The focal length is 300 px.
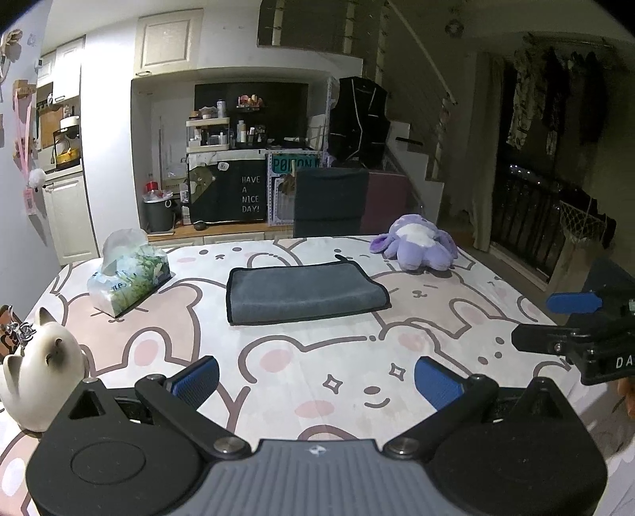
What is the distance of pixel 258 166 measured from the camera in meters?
2.079

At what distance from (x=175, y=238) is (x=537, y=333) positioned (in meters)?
2.340

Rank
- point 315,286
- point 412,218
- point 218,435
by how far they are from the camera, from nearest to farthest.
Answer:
point 218,435 → point 315,286 → point 412,218

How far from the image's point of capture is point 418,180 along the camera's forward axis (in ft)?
7.807

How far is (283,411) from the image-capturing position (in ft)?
1.165

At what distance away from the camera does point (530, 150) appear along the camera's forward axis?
2063mm

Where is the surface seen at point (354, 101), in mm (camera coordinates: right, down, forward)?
(277, -1382, 1856)

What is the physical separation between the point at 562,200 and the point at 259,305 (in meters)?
2.105

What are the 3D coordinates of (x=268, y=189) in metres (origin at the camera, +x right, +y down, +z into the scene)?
(-0.362, -0.760, 2.147)

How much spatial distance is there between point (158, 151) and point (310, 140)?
1317mm

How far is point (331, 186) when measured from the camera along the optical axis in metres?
1.379

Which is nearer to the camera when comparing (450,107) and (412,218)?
(412,218)

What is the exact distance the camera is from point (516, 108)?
153.0 centimetres

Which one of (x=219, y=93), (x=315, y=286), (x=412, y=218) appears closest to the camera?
(x=315, y=286)

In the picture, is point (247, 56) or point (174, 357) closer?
point (174, 357)

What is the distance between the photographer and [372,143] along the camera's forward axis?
81.04 inches

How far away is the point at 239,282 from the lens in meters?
0.594

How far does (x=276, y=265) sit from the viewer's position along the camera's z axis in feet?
2.254

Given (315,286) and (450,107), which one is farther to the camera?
(450,107)

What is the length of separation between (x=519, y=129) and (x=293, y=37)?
1802 millimetres

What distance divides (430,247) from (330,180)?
0.821 metres

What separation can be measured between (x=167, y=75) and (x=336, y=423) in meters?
2.320

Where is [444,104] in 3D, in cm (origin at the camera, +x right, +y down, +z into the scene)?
(112.2, -161.7, 205.1)
